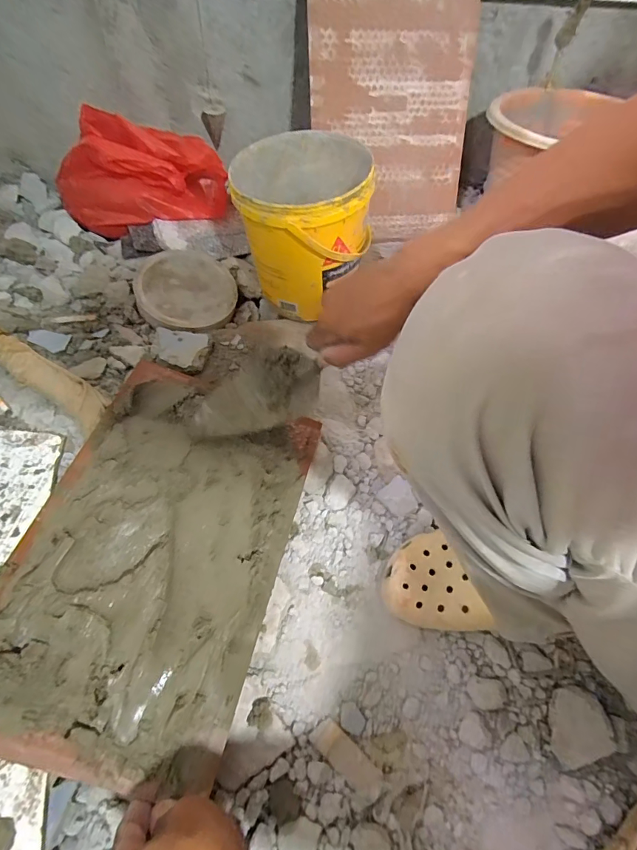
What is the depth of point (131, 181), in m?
0.645
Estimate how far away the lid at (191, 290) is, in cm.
65.2
